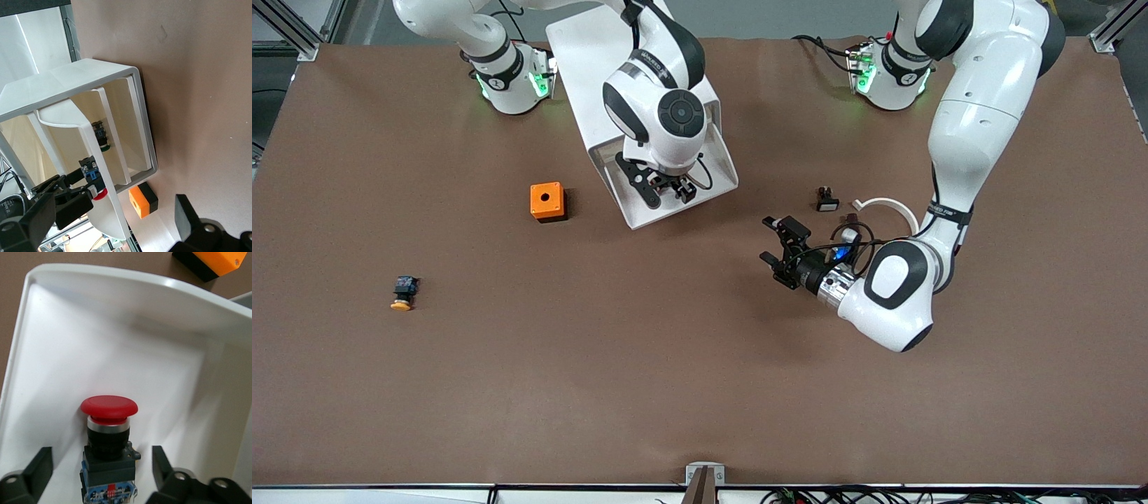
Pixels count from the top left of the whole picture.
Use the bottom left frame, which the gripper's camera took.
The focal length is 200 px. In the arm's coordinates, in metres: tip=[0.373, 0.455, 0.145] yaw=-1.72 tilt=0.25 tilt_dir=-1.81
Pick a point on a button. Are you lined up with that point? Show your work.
Button: at (108, 425)
Where the gripper would land: (102, 452)
Error right in the picture ≈ -0.002 m
Error up in the picture ≈ 0.035 m
Picture right, in the arm's axes = (cos(yaw), sin(yaw)) = (cos(-1.72), sin(-1.72)) = (-0.149, -0.989)
Picture up, in the arm's axes = (-sin(yaw), cos(yaw)) = (0.989, -0.149)
Move = error right × picture right + error up × picture up = -0.002 × (-0.149, -0.989) + 0.035 × (0.989, -0.149) = (0.035, -0.003) m
Goal = tip + move = (0.373, 0.455) + (0.035, -0.003) = (0.408, 0.452) m
Distance to move = √(0.035² + (-0.003)²) = 0.035 m
Lined up (within 0.02 m)? 0.035 ≥ 0.02, so no
